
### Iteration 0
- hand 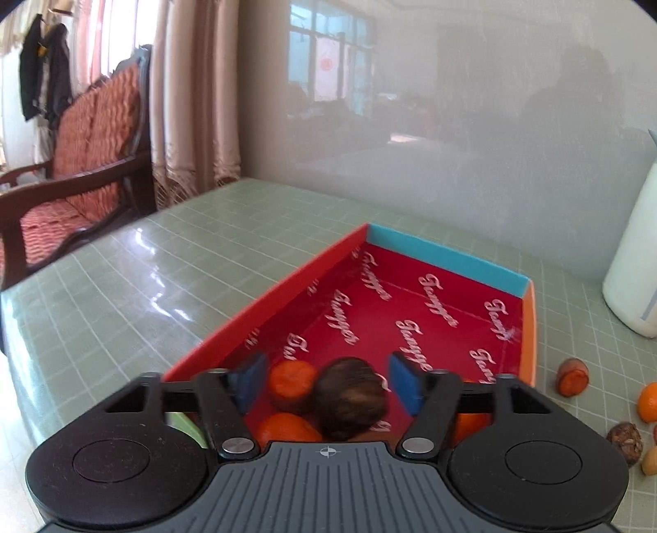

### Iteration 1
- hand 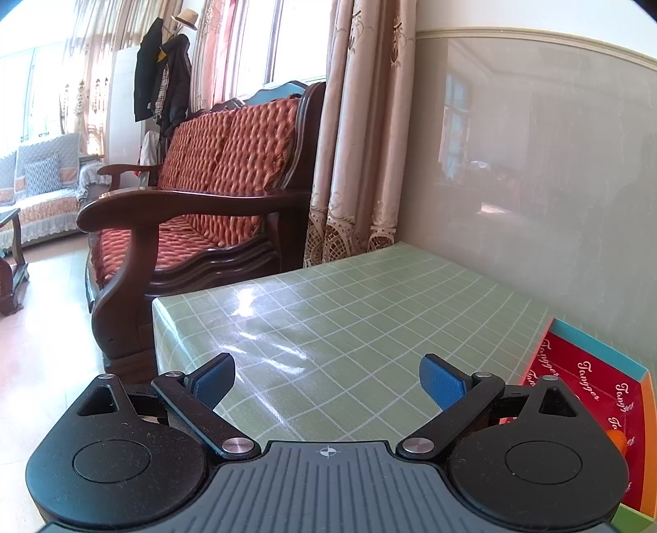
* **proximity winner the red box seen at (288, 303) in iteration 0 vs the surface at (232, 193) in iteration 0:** the red box seen at (288, 303) in iteration 0
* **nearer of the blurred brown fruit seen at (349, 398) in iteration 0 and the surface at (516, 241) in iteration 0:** the blurred brown fruit seen at (349, 398) in iteration 0
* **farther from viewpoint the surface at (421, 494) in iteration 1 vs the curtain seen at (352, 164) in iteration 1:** the curtain seen at (352, 164) in iteration 1
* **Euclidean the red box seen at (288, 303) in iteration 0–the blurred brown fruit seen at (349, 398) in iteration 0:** 0.083 meters
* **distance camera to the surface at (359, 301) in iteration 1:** 0.412 meters
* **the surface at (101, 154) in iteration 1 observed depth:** 2.152 meters
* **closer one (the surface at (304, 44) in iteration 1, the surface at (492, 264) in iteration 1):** the surface at (492, 264) in iteration 1
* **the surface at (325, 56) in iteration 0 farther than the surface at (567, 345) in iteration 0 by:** 0.207 meters
